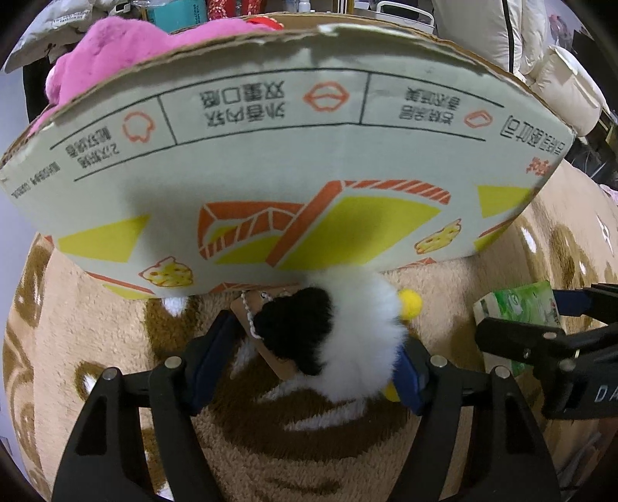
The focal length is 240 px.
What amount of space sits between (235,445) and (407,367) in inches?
3.61

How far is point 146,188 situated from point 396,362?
10.0cm

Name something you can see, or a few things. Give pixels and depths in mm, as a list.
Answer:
- cardboard box (270, 161): 52 mm

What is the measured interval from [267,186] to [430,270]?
117mm

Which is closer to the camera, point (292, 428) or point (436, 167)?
point (436, 167)

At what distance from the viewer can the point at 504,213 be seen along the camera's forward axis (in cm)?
9.0

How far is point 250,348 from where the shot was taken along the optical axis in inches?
4.41

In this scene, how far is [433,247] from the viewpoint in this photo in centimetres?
10.9

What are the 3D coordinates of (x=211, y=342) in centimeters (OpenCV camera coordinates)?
(-3.7, 3.5, 8.3)

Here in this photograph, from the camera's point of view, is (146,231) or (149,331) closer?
(146,231)

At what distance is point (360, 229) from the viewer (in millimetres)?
85

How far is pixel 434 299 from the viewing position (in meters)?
0.125

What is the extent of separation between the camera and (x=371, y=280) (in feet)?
0.317

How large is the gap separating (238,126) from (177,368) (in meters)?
0.077

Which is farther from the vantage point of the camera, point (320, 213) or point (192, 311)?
point (192, 311)

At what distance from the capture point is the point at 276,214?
7.1 cm

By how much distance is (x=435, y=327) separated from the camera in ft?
0.383

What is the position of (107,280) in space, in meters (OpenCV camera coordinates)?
(-0.100, 0.014, 0.089)
